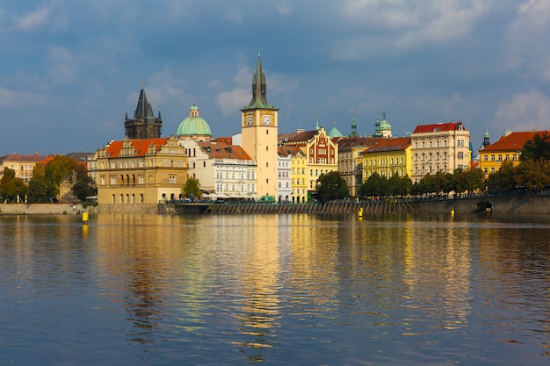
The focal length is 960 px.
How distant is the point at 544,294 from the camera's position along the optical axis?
3431 centimetres

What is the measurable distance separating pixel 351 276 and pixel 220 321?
1265 cm

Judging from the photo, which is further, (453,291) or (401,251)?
(401,251)

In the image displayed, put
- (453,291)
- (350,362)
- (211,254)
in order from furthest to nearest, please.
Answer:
(211,254) → (453,291) → (350,362)

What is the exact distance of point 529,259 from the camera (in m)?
49.1

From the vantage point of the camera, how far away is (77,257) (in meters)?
51.1

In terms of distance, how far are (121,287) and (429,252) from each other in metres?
23.0

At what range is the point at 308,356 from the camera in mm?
23812

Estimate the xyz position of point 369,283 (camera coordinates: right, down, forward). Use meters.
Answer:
(3.74, 3.96, 37.78)

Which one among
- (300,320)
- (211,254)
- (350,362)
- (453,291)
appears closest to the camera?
(350,362)

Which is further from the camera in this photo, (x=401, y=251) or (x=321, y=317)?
(x=401, y=251)

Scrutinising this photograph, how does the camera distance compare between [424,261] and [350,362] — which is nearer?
[350,362]

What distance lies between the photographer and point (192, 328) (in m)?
27.2

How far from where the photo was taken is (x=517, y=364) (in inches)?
909

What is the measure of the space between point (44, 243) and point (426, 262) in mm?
29493

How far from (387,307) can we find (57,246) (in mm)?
35598

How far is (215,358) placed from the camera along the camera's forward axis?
77.4 ft

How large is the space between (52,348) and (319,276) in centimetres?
1722

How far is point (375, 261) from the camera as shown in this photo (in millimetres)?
47344

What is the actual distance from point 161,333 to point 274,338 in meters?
3.23

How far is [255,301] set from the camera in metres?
32.6

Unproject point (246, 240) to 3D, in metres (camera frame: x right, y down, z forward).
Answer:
(-2.02, 4.11, 67.62)

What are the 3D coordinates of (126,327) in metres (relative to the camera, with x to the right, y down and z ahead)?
(-4.30, 4.18, 27.56)
